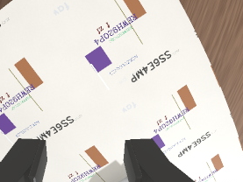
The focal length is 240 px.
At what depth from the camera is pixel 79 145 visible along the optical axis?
13.0cm

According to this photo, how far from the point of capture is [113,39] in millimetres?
114

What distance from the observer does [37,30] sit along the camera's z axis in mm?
105

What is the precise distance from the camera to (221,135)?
15.0 centimetres

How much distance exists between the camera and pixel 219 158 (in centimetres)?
15.7

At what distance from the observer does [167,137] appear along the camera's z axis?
140mm
